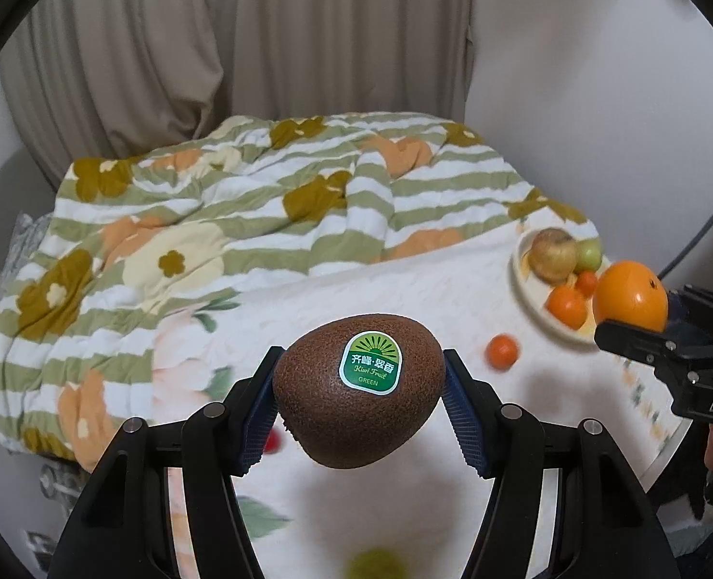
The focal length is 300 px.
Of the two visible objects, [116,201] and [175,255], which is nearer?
[175,255]

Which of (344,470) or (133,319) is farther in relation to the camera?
(133,319)

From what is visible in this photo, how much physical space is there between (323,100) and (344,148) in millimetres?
494

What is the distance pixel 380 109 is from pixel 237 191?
0.919 meters

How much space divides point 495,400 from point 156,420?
323 millimetres

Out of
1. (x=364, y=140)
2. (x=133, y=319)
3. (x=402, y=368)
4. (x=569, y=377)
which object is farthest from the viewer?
(x=364, y=140)

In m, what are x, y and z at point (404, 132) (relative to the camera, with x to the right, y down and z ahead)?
(0.179, -0.587, 0.992)

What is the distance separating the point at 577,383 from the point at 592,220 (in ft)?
2.567

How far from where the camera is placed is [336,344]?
0.300 feet

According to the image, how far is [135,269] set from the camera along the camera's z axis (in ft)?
1.816

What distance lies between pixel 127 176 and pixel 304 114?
846 millimetres

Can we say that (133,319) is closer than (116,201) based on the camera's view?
Yes

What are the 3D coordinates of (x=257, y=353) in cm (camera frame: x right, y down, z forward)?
(-10.6, 7.0, 30.2)

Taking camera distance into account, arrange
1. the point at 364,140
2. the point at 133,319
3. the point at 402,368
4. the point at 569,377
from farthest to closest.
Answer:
the point at 364,140, the point at 133,319, the point at 569,377, the point at 402,368

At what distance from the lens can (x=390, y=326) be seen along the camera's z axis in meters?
0.098

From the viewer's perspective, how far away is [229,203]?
0.722 m

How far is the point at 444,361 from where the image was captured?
0.344 ft

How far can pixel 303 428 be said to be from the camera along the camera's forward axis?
0.084 metres

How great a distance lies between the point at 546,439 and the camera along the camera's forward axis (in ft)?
0.207

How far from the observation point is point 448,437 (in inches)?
9.83

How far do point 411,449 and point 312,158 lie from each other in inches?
33.58

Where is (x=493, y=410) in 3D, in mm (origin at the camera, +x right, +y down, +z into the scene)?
(41, 37, 77)

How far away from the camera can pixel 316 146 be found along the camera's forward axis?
0.917 m
